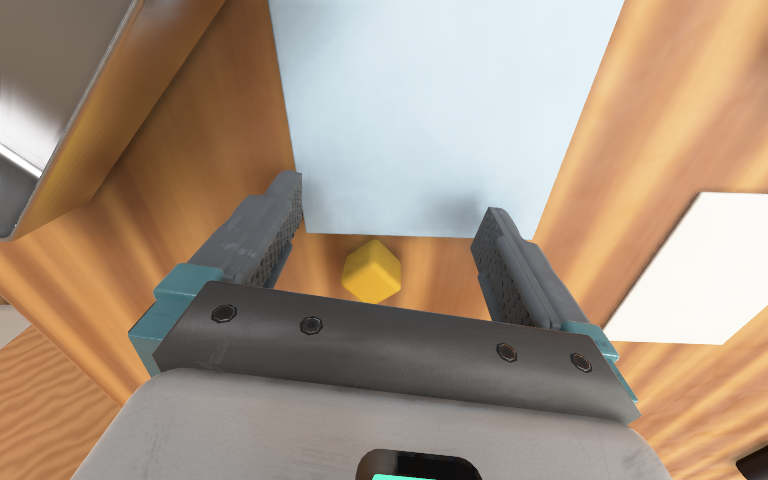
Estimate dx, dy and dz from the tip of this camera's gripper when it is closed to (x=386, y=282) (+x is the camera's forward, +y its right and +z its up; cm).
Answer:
(1.3, -0.3, -3.9)

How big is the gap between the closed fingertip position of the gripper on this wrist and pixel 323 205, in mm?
42

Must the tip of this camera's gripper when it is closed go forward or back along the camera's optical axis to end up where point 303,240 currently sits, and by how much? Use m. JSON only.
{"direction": "forward", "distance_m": 0.032}

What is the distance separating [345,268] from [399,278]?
34 mm

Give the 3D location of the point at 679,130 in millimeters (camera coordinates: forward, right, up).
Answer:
(140, 144, 53)

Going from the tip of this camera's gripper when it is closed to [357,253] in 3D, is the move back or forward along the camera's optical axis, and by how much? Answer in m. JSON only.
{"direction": "forward", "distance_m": 0.026}

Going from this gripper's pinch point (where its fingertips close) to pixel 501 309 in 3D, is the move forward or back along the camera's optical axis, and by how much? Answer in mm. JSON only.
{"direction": "back", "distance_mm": 34}

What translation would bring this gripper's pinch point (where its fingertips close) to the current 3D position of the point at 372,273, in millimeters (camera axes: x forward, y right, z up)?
(9, -11, -33)

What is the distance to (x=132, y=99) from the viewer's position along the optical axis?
0.114 m

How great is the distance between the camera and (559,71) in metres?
0.125

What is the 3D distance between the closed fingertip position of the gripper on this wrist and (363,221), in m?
0.026

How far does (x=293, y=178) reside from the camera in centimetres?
13.4

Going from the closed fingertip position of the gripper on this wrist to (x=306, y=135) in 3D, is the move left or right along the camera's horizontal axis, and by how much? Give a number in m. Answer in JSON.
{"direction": "left", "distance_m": 0.043}

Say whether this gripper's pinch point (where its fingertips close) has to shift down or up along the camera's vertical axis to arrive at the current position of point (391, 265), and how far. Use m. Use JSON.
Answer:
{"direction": "down", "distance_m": 0.030}

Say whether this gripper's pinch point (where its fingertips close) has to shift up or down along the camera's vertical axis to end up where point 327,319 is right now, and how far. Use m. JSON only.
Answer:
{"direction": "down", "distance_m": 0.032}

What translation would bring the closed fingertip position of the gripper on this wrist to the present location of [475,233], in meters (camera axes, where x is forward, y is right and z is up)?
(0.022, 0.051, -0.010)

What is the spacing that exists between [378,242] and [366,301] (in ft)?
0.121

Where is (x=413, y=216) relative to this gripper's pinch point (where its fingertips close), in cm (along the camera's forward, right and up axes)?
(1.6, 1.3, -0.1)

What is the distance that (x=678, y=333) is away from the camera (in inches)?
8.73

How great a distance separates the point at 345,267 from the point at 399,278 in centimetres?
3.4
